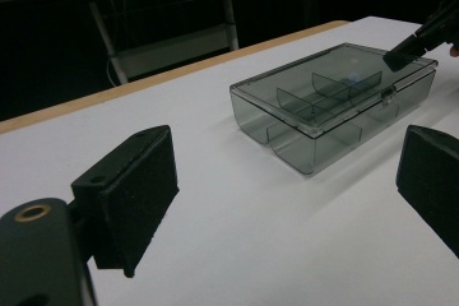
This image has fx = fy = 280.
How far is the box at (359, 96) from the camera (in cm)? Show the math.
Physical span ≈ 19.7 cm
Edges: (252, 137), (433, 69)
Span in pixels = sqrt((433 - 252)^2 + (137 - 69)^2) = 193 px
Distance from the camera = focal length * physical span / span in pixels = 280 * 19.7 / 193 = 28.6 cm
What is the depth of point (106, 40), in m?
1.45
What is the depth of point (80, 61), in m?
1.50
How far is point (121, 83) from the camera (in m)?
1.59
